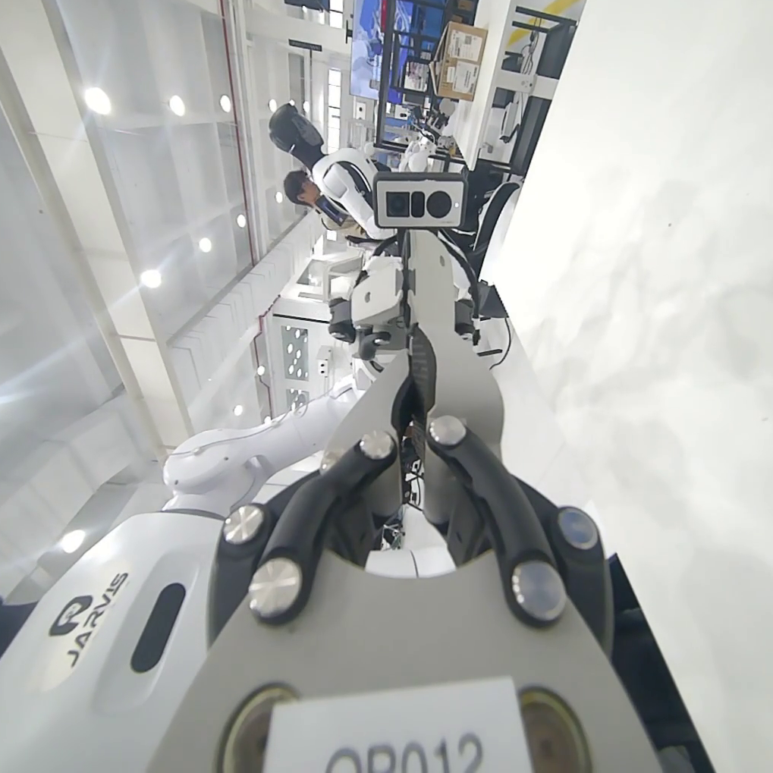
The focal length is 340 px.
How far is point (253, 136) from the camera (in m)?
5.213
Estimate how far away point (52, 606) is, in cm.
32.9
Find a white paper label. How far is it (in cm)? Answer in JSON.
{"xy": [465, 727], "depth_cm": 4.4}
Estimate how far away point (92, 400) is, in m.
3.989
